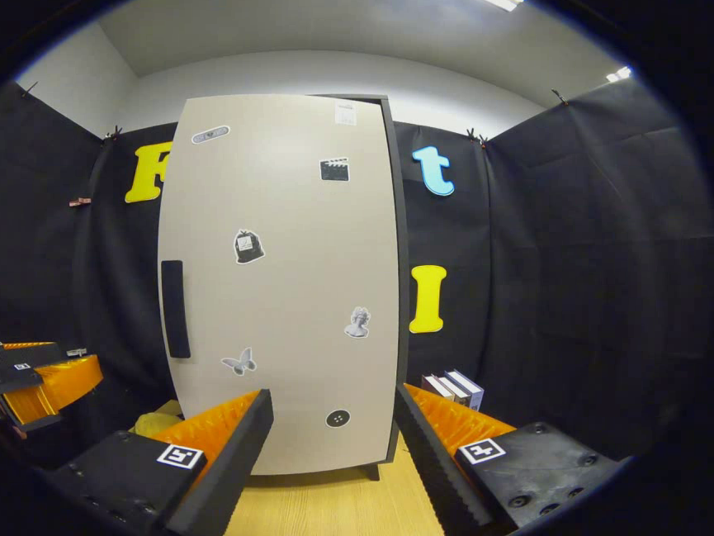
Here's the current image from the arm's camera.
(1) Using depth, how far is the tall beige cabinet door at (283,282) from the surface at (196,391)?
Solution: 0.21 meters
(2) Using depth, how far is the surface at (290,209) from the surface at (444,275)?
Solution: 0.80 meters
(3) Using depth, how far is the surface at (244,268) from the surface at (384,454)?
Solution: 0.43 meters
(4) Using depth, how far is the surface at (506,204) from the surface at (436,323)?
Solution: 0.63 meters
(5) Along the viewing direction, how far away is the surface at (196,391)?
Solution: 0.27 meters
